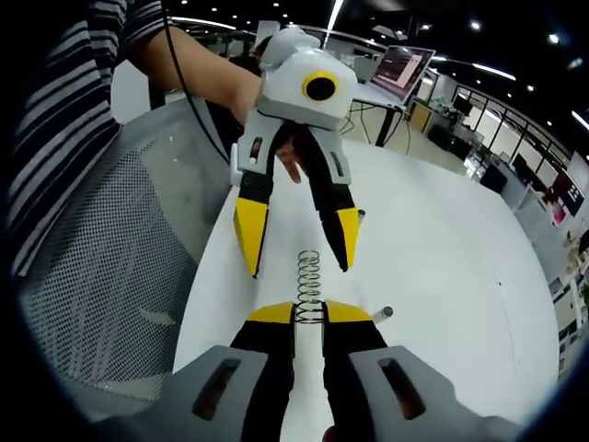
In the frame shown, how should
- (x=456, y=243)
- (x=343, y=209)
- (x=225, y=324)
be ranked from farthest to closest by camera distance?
(x=456, y=243)
(x=225, y=324)
(x=343, y=209)

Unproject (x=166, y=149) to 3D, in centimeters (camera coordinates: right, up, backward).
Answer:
(-18.9, 9.6, -21.0)

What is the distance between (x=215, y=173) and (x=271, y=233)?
14.5cm

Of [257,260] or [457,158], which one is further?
[457,158]

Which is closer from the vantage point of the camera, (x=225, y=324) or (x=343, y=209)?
(x=343, y=209)

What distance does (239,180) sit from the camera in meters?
0.13

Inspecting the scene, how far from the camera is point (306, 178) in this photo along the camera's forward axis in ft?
1.25

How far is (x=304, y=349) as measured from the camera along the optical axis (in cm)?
16.9

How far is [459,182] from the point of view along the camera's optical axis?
564 mm

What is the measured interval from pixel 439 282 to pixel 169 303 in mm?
393

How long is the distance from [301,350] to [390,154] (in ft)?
1.97

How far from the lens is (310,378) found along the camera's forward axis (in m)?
0.15

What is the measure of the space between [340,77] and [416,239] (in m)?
0.30

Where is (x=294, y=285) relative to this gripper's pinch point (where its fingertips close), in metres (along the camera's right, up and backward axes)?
(-0.014, -0.018, -0.096)

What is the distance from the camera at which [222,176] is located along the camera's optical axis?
1.038 feet

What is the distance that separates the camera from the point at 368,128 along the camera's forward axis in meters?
2.88

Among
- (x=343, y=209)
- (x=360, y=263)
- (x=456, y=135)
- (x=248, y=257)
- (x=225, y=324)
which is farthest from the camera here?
(x=456, y=135)

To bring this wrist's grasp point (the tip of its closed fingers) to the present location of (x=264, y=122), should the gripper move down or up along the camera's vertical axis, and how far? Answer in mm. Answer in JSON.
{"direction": "up", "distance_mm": 140}

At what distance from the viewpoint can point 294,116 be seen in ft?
0.48

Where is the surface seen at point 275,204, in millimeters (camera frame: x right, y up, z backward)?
(-43, 23, -314)

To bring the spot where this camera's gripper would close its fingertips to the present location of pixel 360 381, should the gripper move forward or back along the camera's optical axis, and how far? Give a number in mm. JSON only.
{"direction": "back", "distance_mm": 84}

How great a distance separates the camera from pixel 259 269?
230 mm

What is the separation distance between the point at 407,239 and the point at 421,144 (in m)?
4.31

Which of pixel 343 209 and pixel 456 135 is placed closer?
pixel 343 209

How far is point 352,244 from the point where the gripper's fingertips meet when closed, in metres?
0.06

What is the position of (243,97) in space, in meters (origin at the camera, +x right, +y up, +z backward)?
(-0.066, 0.136, -0.180)

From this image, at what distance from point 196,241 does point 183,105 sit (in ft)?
0.68
